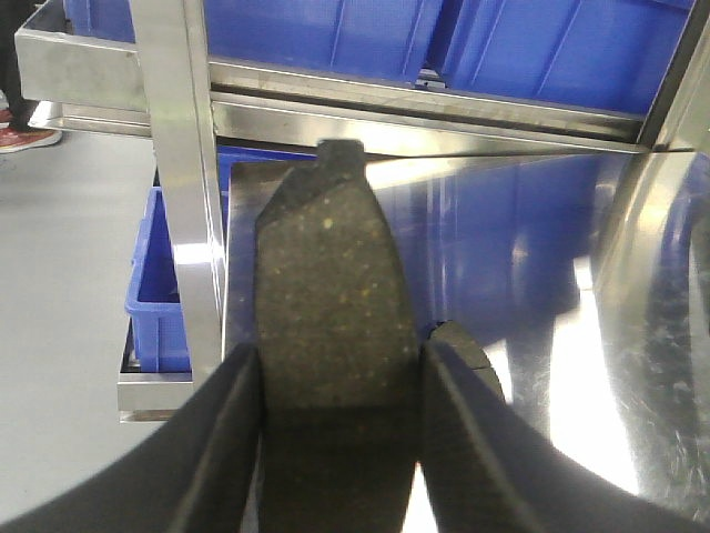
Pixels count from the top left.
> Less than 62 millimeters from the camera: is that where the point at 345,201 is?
Nope
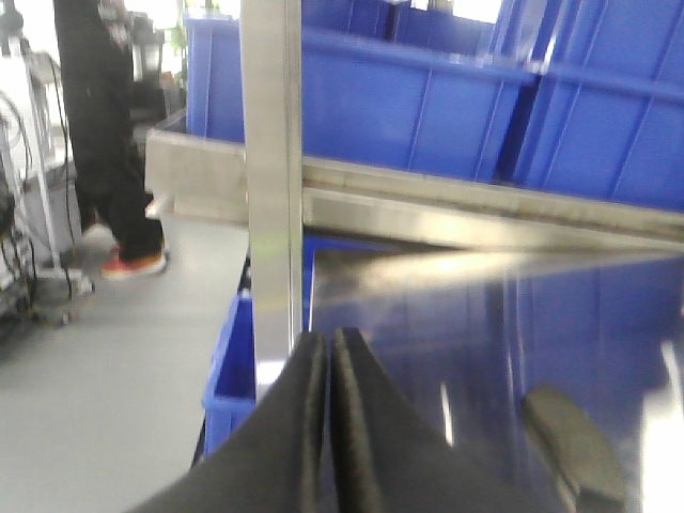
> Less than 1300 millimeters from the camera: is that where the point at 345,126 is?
Yep
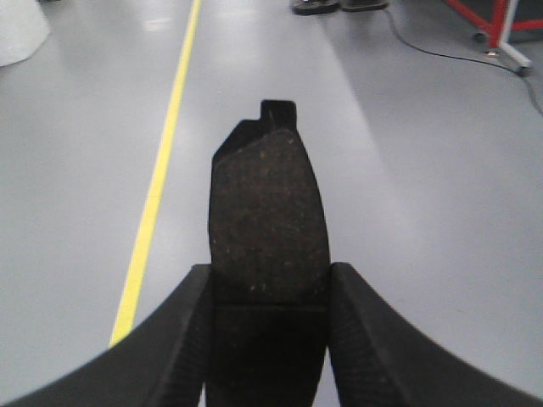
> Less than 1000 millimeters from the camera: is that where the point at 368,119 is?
Nope
